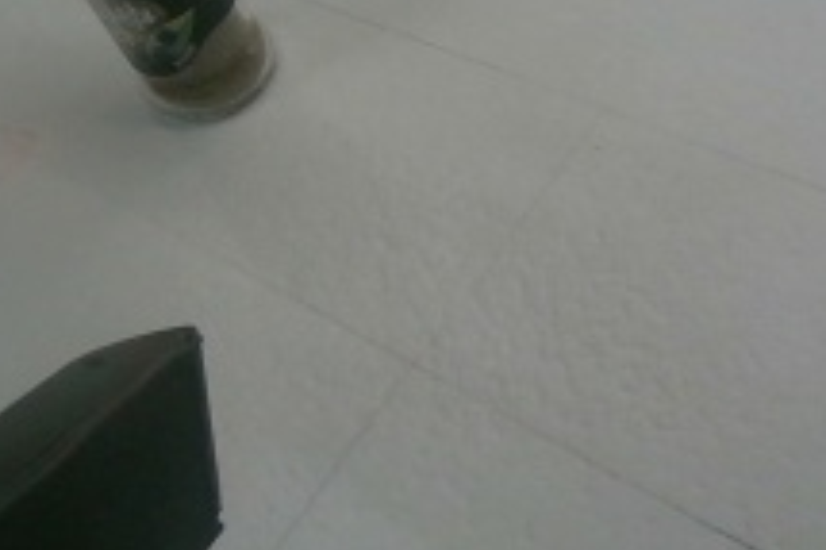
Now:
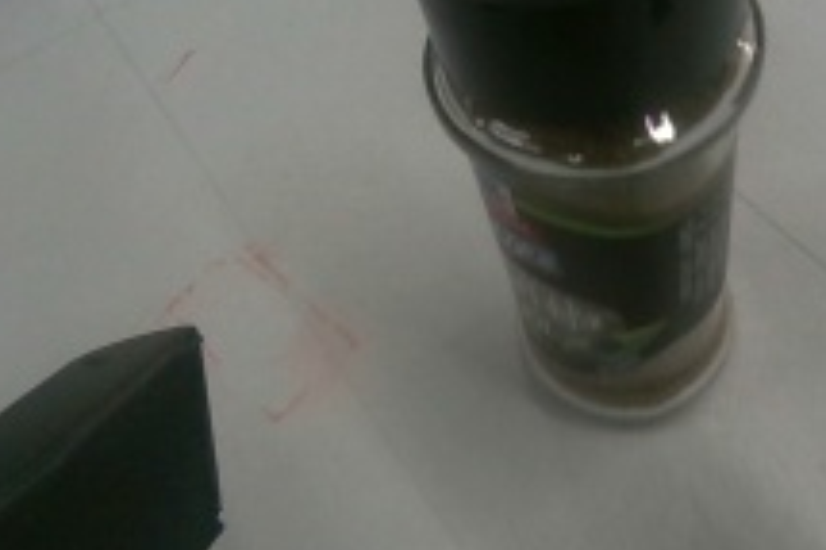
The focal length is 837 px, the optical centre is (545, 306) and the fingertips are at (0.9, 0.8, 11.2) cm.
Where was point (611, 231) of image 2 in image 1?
out of view
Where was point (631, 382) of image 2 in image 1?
[202, 73]
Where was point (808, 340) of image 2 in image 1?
[324, 43]
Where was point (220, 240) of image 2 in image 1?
out of view
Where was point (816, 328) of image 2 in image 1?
[328, 36]
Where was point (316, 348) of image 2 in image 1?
[7, 147]
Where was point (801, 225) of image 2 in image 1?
out of view
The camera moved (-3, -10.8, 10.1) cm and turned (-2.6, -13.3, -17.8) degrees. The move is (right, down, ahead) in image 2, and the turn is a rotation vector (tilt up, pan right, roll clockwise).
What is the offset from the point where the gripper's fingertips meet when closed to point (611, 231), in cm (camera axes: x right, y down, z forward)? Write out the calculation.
Match in image 1: out of view, so can't triangulate
Estimated depth ≈ 10.5 cm
Right of the camera = (x − centre x) × depth / focal length = (611 − 545) × 10.5 / 837 = 0.8 cm
Down from the camera = (y − centre y) × depth / focal length = (231 − 306) × 10.5 / 837 = -0.9 cm
Offset = (right, down, depth) − fingertips = (0.8, -0.9, 10.5) − (0.9, 0.8, 11.2) = (-0.1, -1.7, -0.7) cm
Would the fingertips close on that exact spot? no
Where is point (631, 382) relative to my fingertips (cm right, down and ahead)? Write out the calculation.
Match in image 1: (202, 73)
Lens distortion: small
Without the rotation = (202, 73) rotated by (2.6, 13.3, 17.8) degrees = (494, -16)
Shift in y = -16 − 382 = -398 px
Pixels from centre = -16 − 306 = -322 px
Depth = (focal length × move down − pixels from centre × move ahead) / shift = (837 × (-10.8) − (-322) × 10.1) / (-398) = (-9039.6 − (-3252.2)) / (-398) = -5787.4 / (-398) = 14.5 cm
Right of the camera = (x − centre x) × depth / focal length = (631 − 545) × 14.5 / 837 = 1.5 cm
Down from the camera = (y − centre y) × depth / focal length = (382 − 306) × 14.5 / 837 = 1.3 cm
Offset = (right, down, depth) − fingertips = (1.5, 1.3, 14.5) − (0.9, 0.8, 11.2) = (0.6, 0.5, 3.3) cm
Would the fingertips close on that exact spot? no
